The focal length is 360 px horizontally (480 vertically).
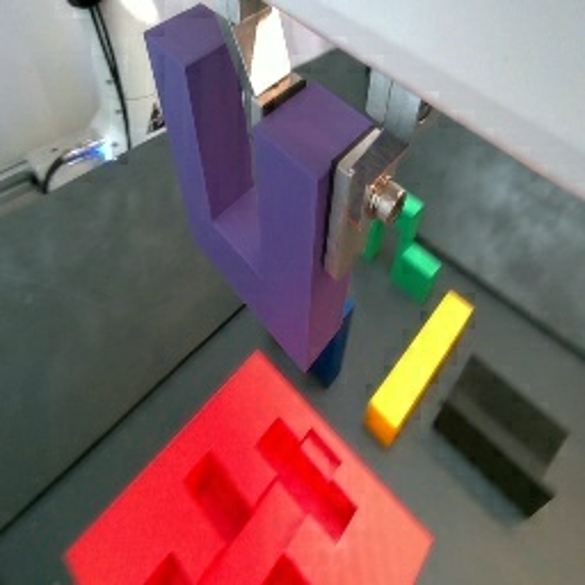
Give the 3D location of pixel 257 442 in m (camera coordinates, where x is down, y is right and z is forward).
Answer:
(0.113, -0.029, 0.366)

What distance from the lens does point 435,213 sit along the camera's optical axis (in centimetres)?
62.1

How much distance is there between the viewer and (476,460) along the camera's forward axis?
41.2cm

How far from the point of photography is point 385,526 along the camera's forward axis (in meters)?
0.33

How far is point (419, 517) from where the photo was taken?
0.39 metres

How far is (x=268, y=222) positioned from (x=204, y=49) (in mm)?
60

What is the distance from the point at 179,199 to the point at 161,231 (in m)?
0.04

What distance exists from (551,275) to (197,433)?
1.752 feet

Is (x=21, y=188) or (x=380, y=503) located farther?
(x=21, y=188)

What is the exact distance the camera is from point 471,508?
393mm

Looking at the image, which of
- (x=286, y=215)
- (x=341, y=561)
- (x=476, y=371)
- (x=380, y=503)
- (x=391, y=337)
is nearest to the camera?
(x=286, y=215)

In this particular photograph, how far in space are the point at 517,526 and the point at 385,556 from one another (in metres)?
0.18

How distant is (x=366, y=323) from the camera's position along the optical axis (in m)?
0.53

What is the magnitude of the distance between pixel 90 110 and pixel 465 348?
0.84 metres

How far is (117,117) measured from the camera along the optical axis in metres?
0.56

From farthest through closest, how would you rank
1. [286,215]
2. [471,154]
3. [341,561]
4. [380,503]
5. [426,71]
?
[471,154], [380,503], [341,561], [286,215], [426,71]

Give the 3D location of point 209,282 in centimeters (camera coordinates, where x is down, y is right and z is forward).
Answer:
(-1.3, -10.5, 49.4)

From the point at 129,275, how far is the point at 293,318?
1.076 feet

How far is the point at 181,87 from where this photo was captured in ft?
0.49

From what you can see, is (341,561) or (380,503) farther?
(380,503)

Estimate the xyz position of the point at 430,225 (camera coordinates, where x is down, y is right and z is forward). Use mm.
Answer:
(-92, 254, 625)

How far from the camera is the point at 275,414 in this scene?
0.38 m

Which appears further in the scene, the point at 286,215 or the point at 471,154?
the point at 471,154
